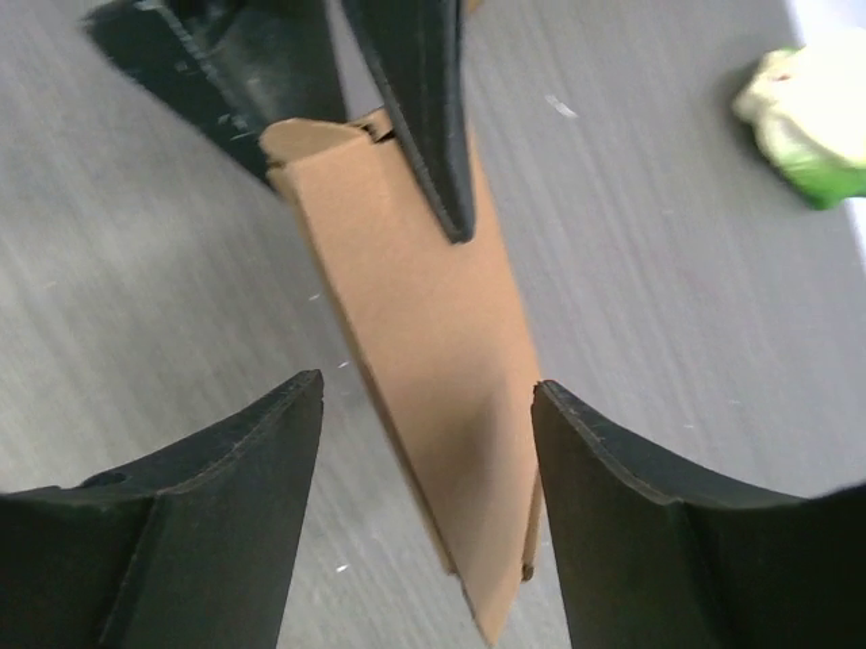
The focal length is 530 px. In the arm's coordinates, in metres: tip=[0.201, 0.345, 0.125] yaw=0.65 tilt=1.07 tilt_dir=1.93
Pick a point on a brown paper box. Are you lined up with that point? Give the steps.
Brown paper box: at (428, 307)
Spot straight below the gripper: (425, 387)
Error right in the image ~ -0.010 m
Error up in the image ~ 0.019 m
Image right, in the arm's axes = (cos(yaw), sin(yaw)) = (cos(0.65), sin(0.65)) = (0.796, 0.605)
Image up, in the arm's axes = (-sin(yaw), cos(yaw)) = (-0.605, 0.796)
Move = error right * image right + error up * image up = -0.010 * (0.796, 0.605) + 0.019 * (-0.605, 0.796) = (-0.019, 0.009) m
Target = tip + move = (0.201, 0.345) + (-0.019, 0.009) = (0.182, 0.354) m
Distance to move = sqrt((-0.019)**2 + 0.009**2) = 0.021 m
Lined up (within 0.02 m)? 0.021 >= 0.02, so no
